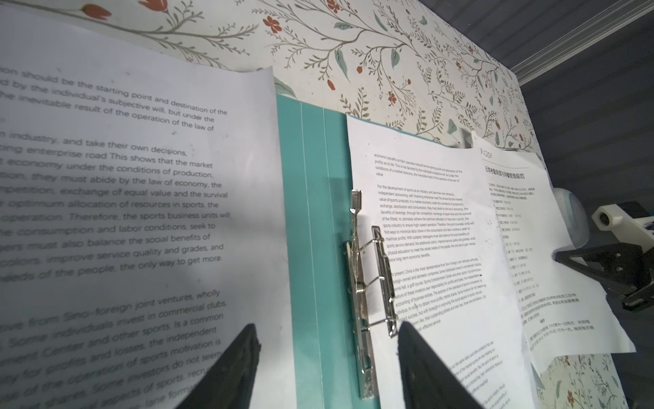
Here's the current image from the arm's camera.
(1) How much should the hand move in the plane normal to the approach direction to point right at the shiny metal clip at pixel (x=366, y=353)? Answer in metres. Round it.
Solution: right: 0.03 m, then down: 0.07 m
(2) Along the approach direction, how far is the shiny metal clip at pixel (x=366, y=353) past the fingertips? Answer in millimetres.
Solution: around 35 mm
